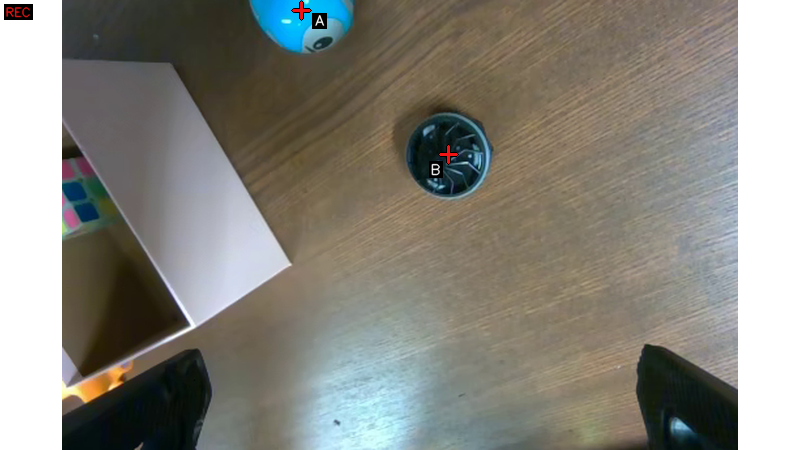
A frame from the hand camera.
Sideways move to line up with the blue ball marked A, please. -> Left by 6.2 centimetres.
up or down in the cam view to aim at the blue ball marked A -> Up.
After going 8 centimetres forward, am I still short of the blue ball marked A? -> Yes.
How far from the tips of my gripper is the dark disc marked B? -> 17.7 centimetres.
